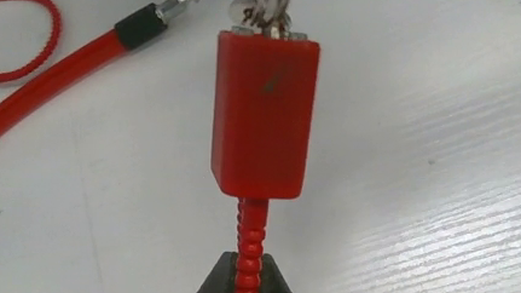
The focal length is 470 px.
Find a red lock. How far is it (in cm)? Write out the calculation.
Location: (266, 75)
Edge pixels: (251, 198), (270, 38)
Apparent span = √((270 − 251)² + (198 − 38)²) = 161 px
Real span ≈ 3.0 cm
Distance = focal length × real span / apparent span = 470 × 3.0 / 161 = 8.8 cm
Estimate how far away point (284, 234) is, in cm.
22.2
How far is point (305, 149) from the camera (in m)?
0.09
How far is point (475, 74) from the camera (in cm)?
21.7
